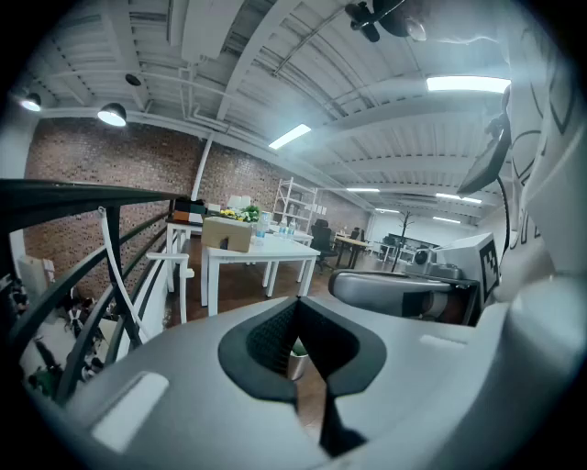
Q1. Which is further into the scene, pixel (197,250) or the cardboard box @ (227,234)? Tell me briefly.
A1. Pixel (197,250) is the farther one.

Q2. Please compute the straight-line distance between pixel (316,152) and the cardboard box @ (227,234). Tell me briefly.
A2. I get 3.74 meters.

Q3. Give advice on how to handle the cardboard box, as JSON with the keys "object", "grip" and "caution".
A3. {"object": "cardboard box", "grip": "hold opposite sides with gentle, even pressure", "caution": "avoid crushing the sides and keep it level in case it has contents"}

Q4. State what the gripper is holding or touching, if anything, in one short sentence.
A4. The gripper isn't holding anything.

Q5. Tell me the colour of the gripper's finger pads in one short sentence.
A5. The finger pads are black.

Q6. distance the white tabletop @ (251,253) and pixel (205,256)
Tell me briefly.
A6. Somewhere around 0.65 meters.

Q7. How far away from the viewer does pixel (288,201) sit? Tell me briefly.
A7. 3.99 meters or so.

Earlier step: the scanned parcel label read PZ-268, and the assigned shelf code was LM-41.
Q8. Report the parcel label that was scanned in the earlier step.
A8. PZ-268

